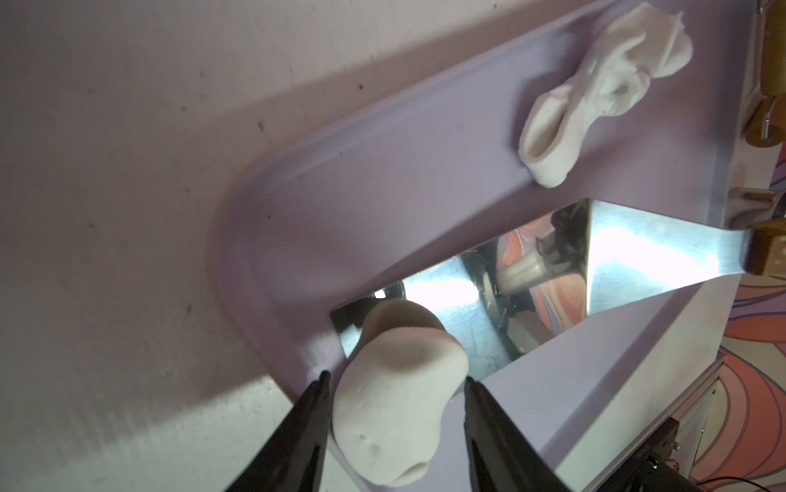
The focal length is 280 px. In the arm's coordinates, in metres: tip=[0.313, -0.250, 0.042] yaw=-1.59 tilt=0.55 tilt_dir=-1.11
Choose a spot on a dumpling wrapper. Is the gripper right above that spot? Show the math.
Dumpling wrapper: pixel (395, 408)
Spot straight below the gripper: (394, 398)
Error right in the picture ≈ -0.002 m
Error up in the picture ≈ 0.001 m
Picture right, in the arm's axes = (cos(yaw), sin(yaw)) = (cos(-1.59), sin(-1.59)) = (-0.019, -1.000)
Picture up, in the arm's axes = (-sin(yaw), cos(yaw)) = (1.000, -0.019)
Move = error right × picture right + error up × picture up = -0.002 × (-0.019, -1.000) + 0.001 × (1.000, -0.019) = (0.001, 0.002) m
New position = tip + move = (0.313, -0.250) + (0.001, 0.002) = (0.314, -0.248) m
Length of the move = √(0.001² + 0.002²) = 0.002 m
Lined up (within 0.02 m)? 0.002 < 0.02, so yes
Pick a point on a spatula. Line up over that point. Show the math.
Spatula: pixel (552, 277)
Spot straight below the gripper: (394, 398)
Error right in the picture ≈ 0.092 m
Error up in the picture ≈ 0.024 m
Picture right, in the arm's axes = (cos(yaw), sin(yaw)) = (cos(-1.59), sin(-1.59)) = (-0.019, -1.000)
Picture up, in the arm's axes = (-sin(yaw), cos(yaw)) = (1.000, -0.019)
Move = error right × picture right + error up × picture up = 0.092 × (-0.019, -1.000) + 0.024 × (1.000, -0.019) = (0.022, -0.092) m
New position = tip + move = (0.313, -0.250) + (0.022, -0.092) = (0.335, -0.342) m
Length of the move = √(0.022² + (-0.092)²) = 0.095 m
Lined up before moving (within 0.02 m)? 0.095 ≥ 0.02, so no
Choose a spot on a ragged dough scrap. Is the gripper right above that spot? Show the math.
Ragged dough scrap: pixel (608, 97)
Spot straight below the gripper: (394, 398)
Error right in the picture ≈ 0.113 m
Error up in the picture ≈ 0.102 m
Picture right, in the arm's axes = (cos(yaw), sin(yaw)) = (cos(-1.59), sin(-1.59)) = (-0.019, -1.000)
Picture up, in the arm's axes = (-sin(yaw), cos(yaw)) = (1.000, -0.019)
Move = error right × picture right + error up × picture up = 0.113 × (-0.019, -1.000) + 0.102 × (1.000, -0.019) = (0.100, -0.115) m
New position = tip + move = (0.313, -0.250) + (0.100, -0.115) = (0.413, -0.365) m
Length of the move = √(0.100² + (-0.115)²) = 0.152 m
Lined up (within 0.02 m)? 0.152 ≥ 0.02, so no
